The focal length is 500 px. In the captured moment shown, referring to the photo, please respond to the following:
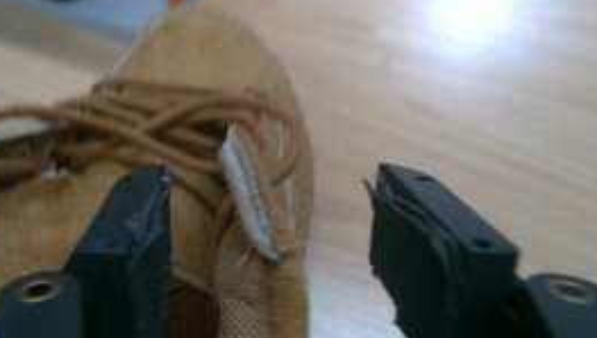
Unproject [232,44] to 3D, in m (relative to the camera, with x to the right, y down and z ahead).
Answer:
(-0.031, -0.058, 0.227)

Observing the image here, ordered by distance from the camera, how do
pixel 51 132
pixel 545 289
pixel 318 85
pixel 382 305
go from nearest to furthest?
pixel 545 289 < pixel 51 132 < pixel 382 305 < pixel 318 85

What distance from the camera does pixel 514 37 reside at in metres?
0.347

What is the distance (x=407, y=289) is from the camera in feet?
0.294

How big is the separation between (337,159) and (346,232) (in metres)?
0.045

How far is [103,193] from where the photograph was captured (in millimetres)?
145

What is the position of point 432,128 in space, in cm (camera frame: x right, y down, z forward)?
(7.6, -2.3, 29.7)

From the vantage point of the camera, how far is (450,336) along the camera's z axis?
0.077 m

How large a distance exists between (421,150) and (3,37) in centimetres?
28.1

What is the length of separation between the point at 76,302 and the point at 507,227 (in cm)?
24.5

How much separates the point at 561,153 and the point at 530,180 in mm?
29

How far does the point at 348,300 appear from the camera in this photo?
0.235m

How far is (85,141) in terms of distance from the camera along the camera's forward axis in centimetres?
15.7

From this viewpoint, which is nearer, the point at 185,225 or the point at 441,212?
the point at 441,212

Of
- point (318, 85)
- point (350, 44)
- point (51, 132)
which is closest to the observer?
point (51, 132)

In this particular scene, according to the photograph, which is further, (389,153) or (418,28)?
(418,28)

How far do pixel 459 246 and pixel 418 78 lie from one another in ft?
0.845

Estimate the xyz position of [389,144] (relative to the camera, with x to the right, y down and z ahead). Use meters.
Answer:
(0.050, -0.014, 0.289)

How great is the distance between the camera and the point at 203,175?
0.160 m

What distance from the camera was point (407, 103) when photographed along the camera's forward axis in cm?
30.6

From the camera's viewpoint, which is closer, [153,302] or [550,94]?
[153,302]

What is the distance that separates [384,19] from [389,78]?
0.179 feet

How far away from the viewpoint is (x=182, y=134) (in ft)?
0.539
